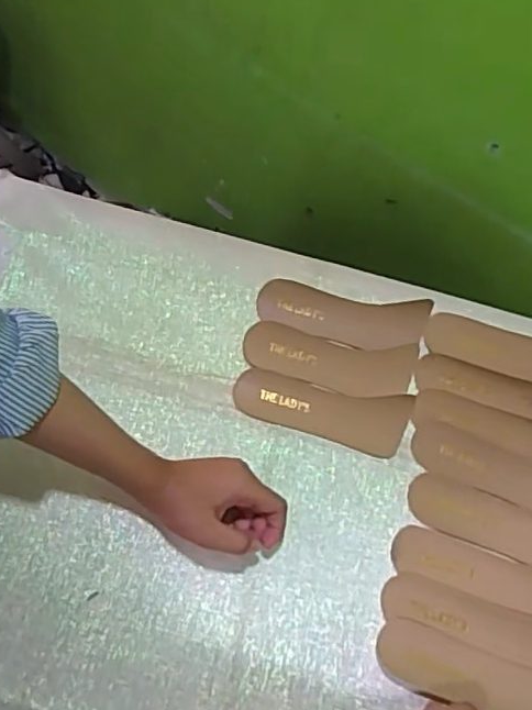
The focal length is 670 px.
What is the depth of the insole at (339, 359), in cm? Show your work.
Endpoints: (242, 348), (411, 376)
Physical size ~ 15.6 cm
Apparent size = sqrt((411 - 242)**2 + (376 - 348)**2) = 171 px
Depth = focal length * physical size / apparent size = 670 * 15.6 / 171 = 61.1 cm
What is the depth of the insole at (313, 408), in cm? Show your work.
Endpoints: (232, 398), (405, 428)
Physical size ~ 15.7 cm
Apparent size = sqrt((405 - 232)**2 + (428 - 398)**2) = 176 px
Depth = focal length * physical size / apparent size = 670 * 15.7 / 176 = 59.8 cm
